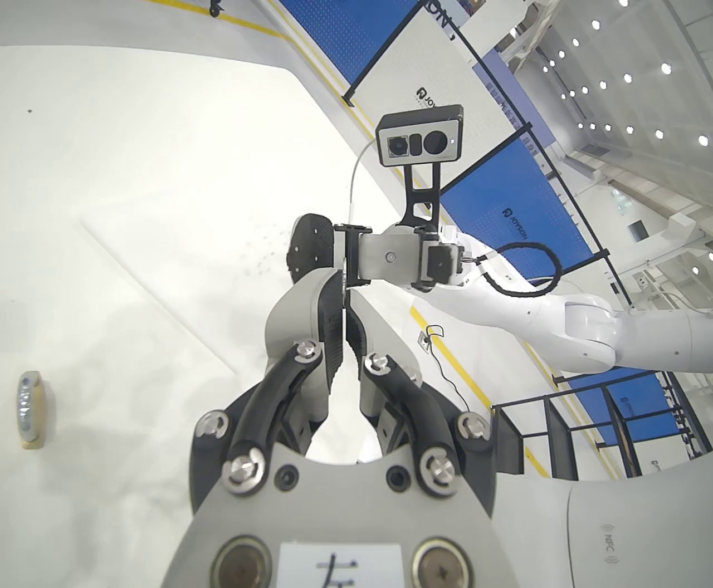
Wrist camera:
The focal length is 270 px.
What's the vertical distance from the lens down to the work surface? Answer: 27.1 cm
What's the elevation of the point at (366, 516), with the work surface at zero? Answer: 22.1 cm
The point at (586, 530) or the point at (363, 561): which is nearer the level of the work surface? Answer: the point at (586, 530)
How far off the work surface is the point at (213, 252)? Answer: 0.0 cm
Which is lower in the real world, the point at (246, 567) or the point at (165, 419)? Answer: the point at (165, 419)
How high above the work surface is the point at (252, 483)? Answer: 20.6 cm
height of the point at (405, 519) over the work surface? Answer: 22.6 cm
